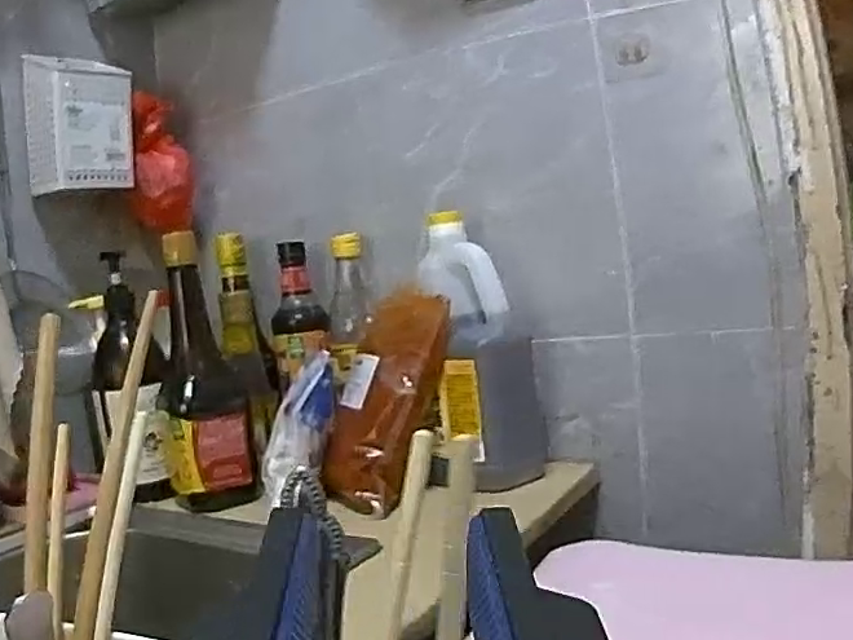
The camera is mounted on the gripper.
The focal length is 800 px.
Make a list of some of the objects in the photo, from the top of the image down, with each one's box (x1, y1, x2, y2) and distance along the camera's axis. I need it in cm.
- white plastic basket: [22, 54, 134, 197]; 81.9 cm
- red plastic bag: [129, 91, 195, 234]; 90.4 cm
- white plastic jug: [417, 211, 549, 491]; 68.8 cm
- brown plastic package: [324, 288, 450, 517]; 70.3 cm
- wooden chopstick: [22, 312, 61, 595]; 25.1 cm
- clear plastic bag: [264, 352, 336, 506]; 71.5 cm

